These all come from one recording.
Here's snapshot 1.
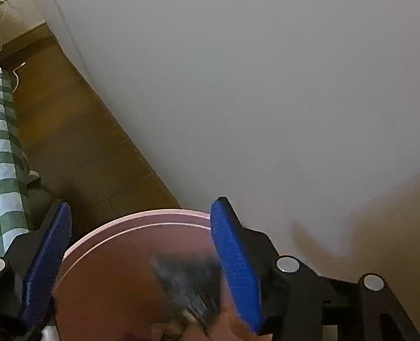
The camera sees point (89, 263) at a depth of 305 millimetres.
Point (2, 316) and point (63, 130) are 926 millimetres apart.
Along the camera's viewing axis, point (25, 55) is 1256 millimetres out.
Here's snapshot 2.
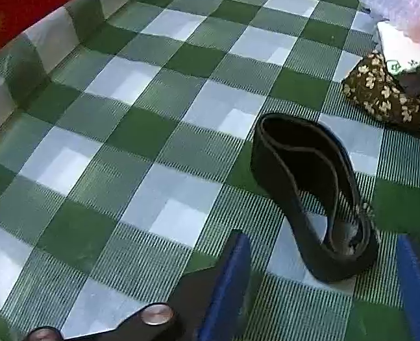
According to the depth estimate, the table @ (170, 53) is 220 millimetres from the camera.
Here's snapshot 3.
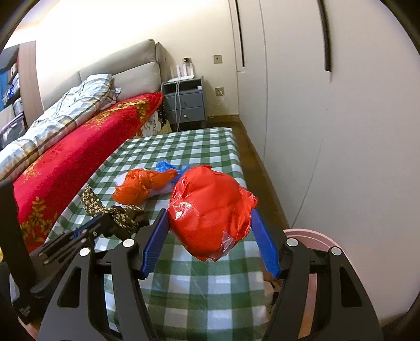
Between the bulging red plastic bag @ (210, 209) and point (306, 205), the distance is 419 millimetres.
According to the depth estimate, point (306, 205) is 412 millimetres from the camera.
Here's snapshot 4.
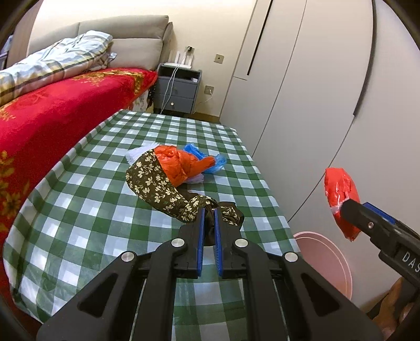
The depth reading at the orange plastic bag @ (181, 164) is 263 millimetres.
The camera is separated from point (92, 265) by 136 millimetres.
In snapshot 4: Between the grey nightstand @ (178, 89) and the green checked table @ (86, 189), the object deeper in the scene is the grey nightstand.
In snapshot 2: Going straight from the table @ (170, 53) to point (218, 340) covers 173 millimetres.
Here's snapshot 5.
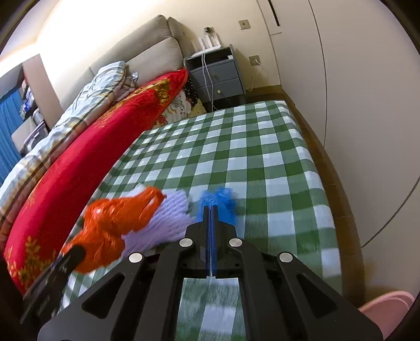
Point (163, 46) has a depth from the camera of 862 millimetres.
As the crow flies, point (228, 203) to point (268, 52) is 1372 millimetres.
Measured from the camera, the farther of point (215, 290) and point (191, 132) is point (191, 132).
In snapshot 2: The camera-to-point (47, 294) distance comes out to 138 millimetres.
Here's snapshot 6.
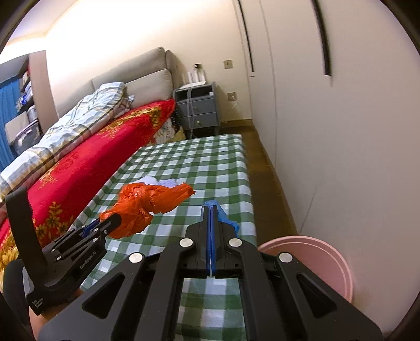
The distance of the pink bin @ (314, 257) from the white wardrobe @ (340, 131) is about 273 millimetres.
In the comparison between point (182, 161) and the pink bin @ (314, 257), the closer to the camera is the pink bin @ (314, 257).
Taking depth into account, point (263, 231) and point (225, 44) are 1582 millimetres apart.
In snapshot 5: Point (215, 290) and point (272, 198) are 134 millimetres apart.
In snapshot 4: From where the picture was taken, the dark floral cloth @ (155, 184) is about 128 millimetres away.
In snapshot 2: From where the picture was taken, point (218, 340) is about 84 millimetres away.
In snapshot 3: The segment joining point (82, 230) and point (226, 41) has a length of 1694 millimetres.
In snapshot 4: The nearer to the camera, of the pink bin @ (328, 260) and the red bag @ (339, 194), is the red bag.
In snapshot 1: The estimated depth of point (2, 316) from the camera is 57 millimetres.
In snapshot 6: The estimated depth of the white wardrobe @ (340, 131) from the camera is 233 millimetres.
